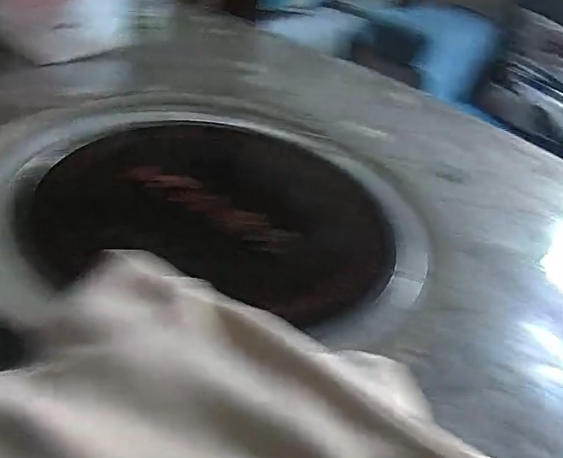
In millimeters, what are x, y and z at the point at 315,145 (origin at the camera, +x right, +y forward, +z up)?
(26, 469, 62)

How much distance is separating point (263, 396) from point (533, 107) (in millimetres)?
1561

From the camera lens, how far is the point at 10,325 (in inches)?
9.82

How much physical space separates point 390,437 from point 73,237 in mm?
198

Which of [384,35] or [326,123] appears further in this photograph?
[384,35]

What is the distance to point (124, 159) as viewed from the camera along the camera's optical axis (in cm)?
40.3

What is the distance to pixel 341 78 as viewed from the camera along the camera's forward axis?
612mm

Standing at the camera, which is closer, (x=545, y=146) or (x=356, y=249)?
(x=356, y=249)

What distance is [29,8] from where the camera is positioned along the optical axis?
0.51 meters

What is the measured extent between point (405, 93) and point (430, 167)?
0.520ft

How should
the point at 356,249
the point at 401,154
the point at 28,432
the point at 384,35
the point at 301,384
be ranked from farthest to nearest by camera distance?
the point at 384,35 > the point at 401,154 > the point at 356,249 > the point at 301,384 > the point at 28,432

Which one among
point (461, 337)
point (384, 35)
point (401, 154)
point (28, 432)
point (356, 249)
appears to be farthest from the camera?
point (384, 35)

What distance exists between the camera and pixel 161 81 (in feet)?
1.73

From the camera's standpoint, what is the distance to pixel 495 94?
5.368 ft

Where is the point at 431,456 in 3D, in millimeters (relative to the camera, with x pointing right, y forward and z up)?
(53, 204, -76)

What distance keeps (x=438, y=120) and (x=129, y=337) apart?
1.386 feet

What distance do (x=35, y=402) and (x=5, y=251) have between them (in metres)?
0.13

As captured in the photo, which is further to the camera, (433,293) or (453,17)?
(453,17)

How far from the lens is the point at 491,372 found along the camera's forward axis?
290mm

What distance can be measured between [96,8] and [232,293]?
34.0cm

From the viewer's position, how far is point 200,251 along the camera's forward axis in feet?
1.09

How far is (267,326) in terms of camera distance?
241 millimetres

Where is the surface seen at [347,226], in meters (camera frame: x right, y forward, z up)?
(0.040, 0.383, 0.002)
